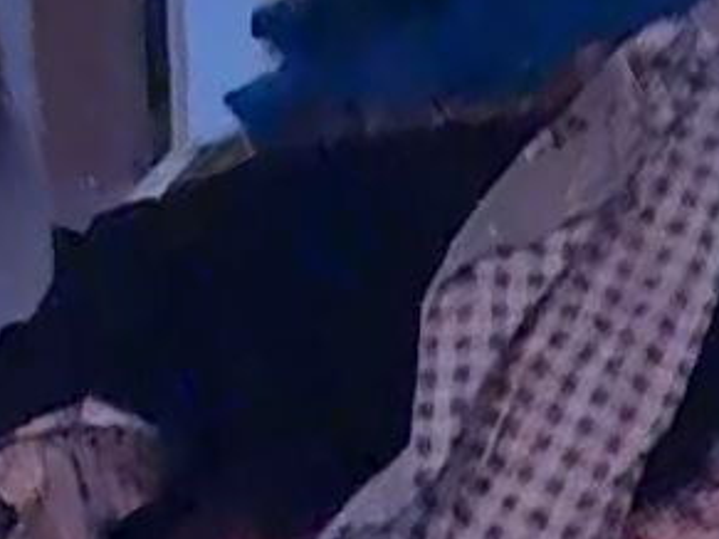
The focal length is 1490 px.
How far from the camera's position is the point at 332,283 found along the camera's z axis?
3.573 feet

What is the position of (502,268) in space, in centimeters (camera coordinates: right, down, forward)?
(7.7, -0.1, 80.4)

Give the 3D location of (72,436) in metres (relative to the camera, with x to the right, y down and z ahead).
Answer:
(-0.152, 0.089, 0.804)

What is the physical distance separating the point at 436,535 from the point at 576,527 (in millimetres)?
75

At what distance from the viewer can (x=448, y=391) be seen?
78.5 cm

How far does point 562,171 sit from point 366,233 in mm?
239

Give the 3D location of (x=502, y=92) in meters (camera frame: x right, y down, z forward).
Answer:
(0.103, -0.126, 1.069)

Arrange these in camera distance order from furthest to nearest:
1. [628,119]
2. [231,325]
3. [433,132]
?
[231,325]
[433,132]
[628,119]

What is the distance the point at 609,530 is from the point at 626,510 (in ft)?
0.057

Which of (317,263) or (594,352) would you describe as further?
(317,263)

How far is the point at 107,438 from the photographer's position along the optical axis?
2.660ft

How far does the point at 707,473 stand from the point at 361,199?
12.30 inches

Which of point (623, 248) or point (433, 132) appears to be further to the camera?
point (433, 132)

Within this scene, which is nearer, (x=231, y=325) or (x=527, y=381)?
(x=527, y=381)

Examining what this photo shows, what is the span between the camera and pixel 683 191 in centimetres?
85.0

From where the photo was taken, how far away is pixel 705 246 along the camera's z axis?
2.731ft

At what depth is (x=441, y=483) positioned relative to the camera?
0.771 meters

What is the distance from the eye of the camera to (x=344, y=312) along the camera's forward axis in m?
1.093

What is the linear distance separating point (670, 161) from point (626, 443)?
174 millimetres

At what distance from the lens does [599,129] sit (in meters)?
0.874

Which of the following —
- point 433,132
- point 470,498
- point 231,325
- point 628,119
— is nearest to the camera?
point 470,498

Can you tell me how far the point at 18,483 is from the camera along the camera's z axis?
81.8cm

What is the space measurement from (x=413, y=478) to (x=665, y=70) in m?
0.299
